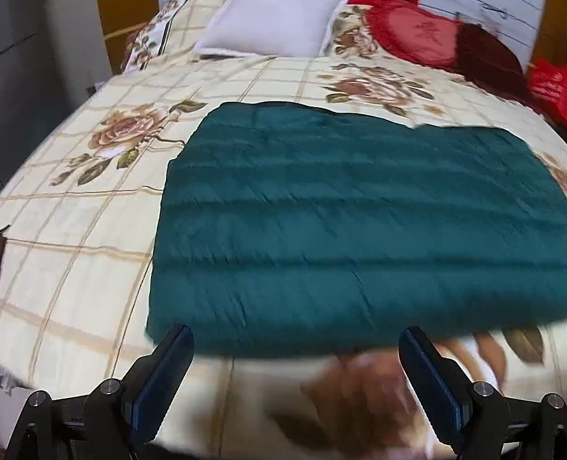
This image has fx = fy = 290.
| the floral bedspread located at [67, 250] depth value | 10.8 inches |
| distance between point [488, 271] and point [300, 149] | 6.7 inches |
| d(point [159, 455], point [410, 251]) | 9.0 inches |
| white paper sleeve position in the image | Can't see any white paper sleeve |
